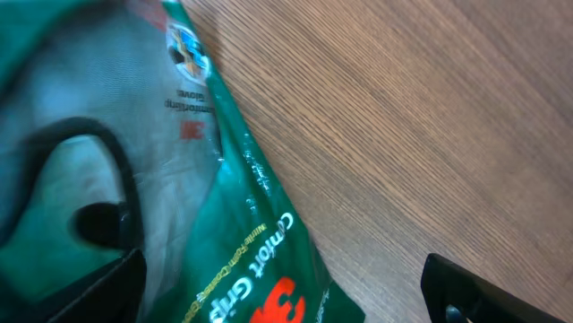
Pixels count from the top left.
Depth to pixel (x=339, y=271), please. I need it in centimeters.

Roughly 20.5cm from the viewpoint.

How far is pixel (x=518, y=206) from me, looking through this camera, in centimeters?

Approximately 23.4cm.

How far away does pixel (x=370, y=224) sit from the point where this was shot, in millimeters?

210mm, roughly.

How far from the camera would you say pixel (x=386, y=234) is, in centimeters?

Depth: 21.2cm.

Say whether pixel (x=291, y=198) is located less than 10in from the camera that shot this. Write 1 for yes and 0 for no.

1

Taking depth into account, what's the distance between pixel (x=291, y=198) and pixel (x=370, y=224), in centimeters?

I get 6.2cm.

